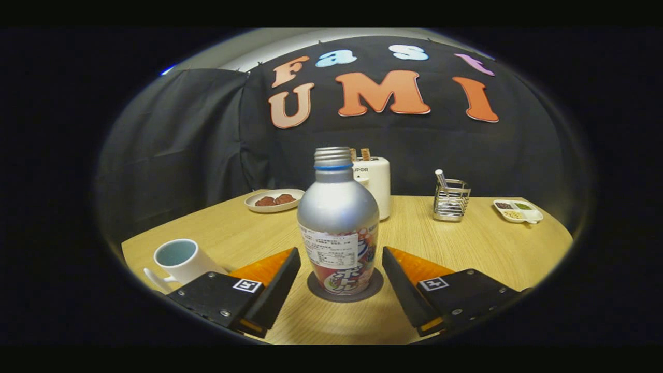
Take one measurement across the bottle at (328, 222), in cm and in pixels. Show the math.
Physical span: about 7.1 cm
Edges: (298, 222), (379, 222)
Apparent span = 379 - 298 = 81 px
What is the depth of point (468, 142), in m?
0.522
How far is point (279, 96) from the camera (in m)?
0.754
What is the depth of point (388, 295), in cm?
17.8
